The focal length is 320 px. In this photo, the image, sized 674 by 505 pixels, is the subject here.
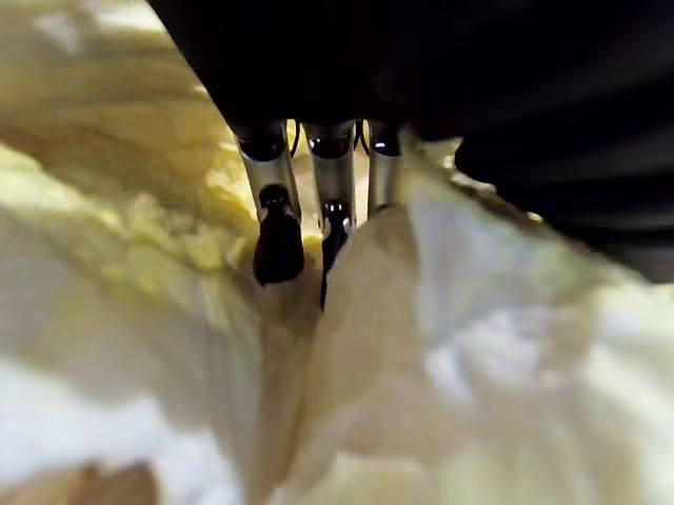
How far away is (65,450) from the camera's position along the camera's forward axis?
8.0 cm

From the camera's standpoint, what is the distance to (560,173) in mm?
66

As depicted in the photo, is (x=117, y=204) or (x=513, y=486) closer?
(x=513, y=486)

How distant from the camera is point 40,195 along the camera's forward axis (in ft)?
0.390

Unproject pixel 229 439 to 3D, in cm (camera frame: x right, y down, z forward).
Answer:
(-3.6, 5.5, 10.0)

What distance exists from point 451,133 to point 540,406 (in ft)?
0.209

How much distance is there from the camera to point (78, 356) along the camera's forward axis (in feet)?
0.303

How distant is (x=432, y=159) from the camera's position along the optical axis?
0.297 ft

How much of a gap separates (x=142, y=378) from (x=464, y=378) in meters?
0.090

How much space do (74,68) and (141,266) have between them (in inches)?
3.61

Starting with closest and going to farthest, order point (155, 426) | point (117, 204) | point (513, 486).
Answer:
point (513, 486) < point (155, 426) < point (117, 204)

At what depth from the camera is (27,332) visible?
0.299ft

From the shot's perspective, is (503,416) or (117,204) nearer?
(503,416)

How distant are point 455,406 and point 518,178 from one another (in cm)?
5.4

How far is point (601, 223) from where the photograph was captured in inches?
2.84

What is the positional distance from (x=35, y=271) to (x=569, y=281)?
0.514ft

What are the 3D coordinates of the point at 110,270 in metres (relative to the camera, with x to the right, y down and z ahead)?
(-0.084, 0.003, 0.114)

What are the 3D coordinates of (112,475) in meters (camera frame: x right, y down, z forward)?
(-0.059, 0.054, 0.080)

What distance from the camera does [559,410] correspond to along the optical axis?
6.9cm

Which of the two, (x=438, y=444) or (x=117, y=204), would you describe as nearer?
(x=438, y=444)

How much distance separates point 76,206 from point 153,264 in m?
0.038

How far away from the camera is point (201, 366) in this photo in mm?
102

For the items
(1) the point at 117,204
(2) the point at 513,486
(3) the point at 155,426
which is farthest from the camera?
(1) the point at 117,204
